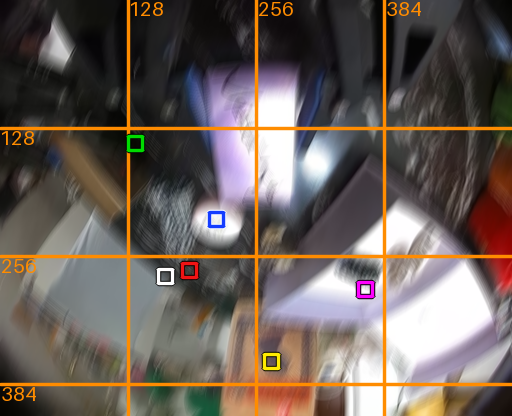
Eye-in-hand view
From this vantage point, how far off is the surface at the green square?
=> roughly 160 millimeters
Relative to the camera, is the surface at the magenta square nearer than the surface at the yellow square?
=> no
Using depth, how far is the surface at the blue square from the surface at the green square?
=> roughly 110 millimeters
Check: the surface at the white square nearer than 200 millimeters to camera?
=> no
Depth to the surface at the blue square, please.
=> roughly 178 millimeters
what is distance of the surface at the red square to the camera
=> roughly 285 millimeters
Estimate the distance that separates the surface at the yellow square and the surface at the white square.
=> roughly 238 millimeters
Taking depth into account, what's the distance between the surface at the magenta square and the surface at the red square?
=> roughly 302 millimeters
